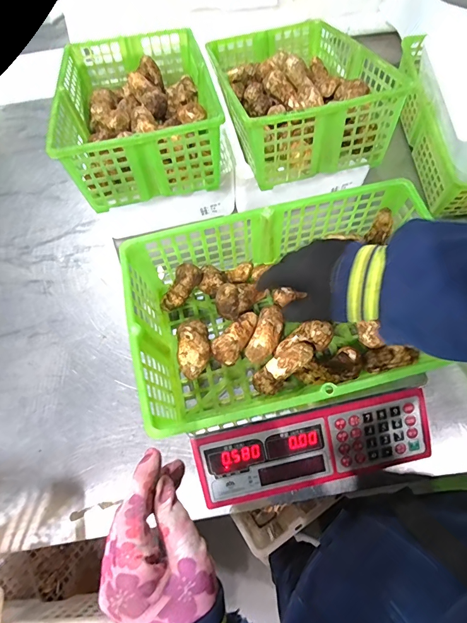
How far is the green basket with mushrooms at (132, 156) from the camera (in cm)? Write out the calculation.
Opposite edges: (134, 35), (134, 203)
Real size: about 25.5 cm
Apparent size = 203 - 35 = 168 px
Focal length: about 360 px
Distance from the camera = focal length * real size / apparent size = 360 * 25.5 / 168 = 54.6 cm
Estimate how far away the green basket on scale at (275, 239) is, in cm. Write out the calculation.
Opposite edges: (123, 280), (429, 215)
Real size: about 36.1 cm
Apparent size = sqrt((429 - 123)^2 + (280 - 215)^2) = 313 px
Distance from the camera = focal length * real size / apparent size = 360 * 36.1 / 313 = 41.5 cm
